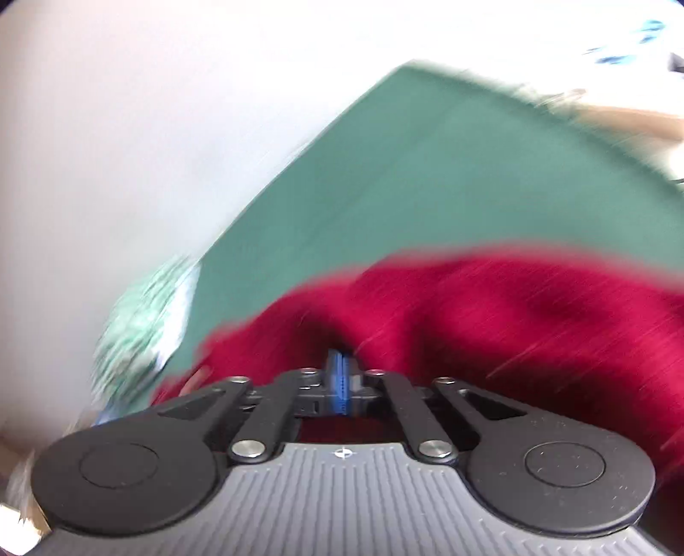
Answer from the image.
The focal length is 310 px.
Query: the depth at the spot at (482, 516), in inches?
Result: 1.5 in.
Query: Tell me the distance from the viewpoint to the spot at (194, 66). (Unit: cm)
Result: 28.3 cm.
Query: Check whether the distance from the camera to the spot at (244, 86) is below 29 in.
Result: Yes.
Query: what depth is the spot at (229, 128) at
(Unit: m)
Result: 0.346 m.
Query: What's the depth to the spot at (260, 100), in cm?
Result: 33.7 cm.
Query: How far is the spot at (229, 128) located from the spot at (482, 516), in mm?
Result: 416 mm.
